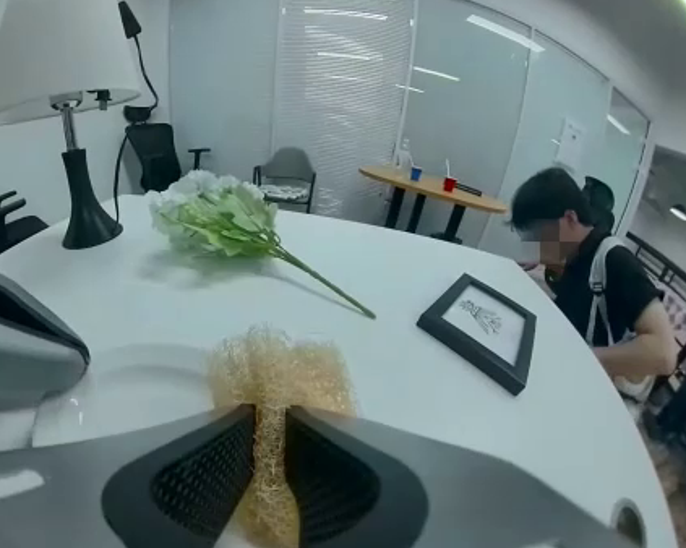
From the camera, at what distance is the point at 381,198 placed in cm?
221.4

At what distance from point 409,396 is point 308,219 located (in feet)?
1.12

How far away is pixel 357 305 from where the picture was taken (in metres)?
0.24

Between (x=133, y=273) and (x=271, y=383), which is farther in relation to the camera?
(x=133, y=273)

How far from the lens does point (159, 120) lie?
1.73m

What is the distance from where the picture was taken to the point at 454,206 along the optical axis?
5.009 feet

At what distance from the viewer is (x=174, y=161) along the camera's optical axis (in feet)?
6.04

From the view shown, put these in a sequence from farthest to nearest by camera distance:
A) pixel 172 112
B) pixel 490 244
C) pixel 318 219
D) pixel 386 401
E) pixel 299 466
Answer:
pixel 490 244 → pixel 172 112 → pixel 318 219 → pixel 386 401 → pixel 299 466

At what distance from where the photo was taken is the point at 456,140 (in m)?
1.98

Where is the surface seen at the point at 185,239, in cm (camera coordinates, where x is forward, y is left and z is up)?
(24.4, 17.9, 4.3)

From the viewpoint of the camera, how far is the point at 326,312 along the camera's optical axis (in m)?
0.23

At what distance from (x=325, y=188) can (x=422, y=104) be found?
1.09 metres

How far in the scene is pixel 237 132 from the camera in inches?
75.00

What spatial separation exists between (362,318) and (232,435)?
168mm

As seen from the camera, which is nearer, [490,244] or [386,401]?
[386,401]

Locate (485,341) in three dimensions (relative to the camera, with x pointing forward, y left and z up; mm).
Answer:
(227, -139, -61)

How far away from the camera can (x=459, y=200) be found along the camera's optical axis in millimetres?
1241

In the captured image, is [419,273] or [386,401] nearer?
[386,401]

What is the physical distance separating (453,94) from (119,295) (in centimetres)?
248.7

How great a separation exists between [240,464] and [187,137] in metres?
2.69

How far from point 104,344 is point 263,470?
6.18 inches

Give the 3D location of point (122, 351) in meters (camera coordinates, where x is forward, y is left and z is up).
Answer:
(0.128, 0.159, -0.057)

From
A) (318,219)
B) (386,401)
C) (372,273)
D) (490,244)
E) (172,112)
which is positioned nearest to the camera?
(386,401)
